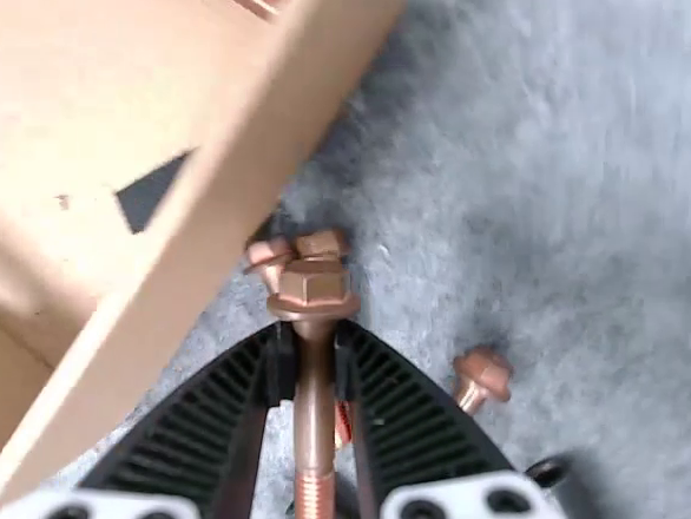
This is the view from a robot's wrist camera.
the stray bolt located at (482, 376) depth estimate (cm): 16.7
point (524, 386) depth estimate (cm): 17.4
point (211, 81) depth estimate (cm): 18.2
point (560, 333) depth estimate (cm): 16.9
point (397, 391) depth estimate (cm): 10.5
point (287, 435) depth estimate (cm): 19.7
